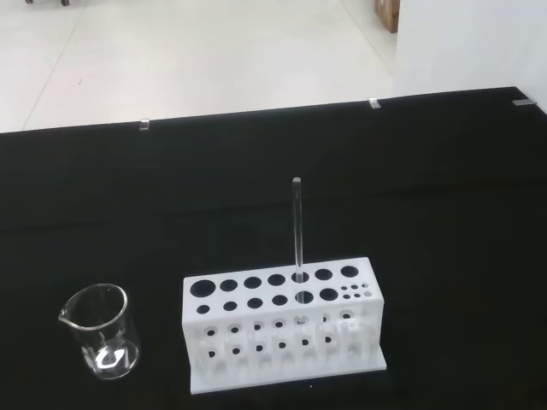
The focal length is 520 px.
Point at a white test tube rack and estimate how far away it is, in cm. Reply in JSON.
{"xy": [282, 328], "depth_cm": 61.7}
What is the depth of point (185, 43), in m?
3.414
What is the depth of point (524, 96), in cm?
114.5
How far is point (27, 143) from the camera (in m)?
1.068
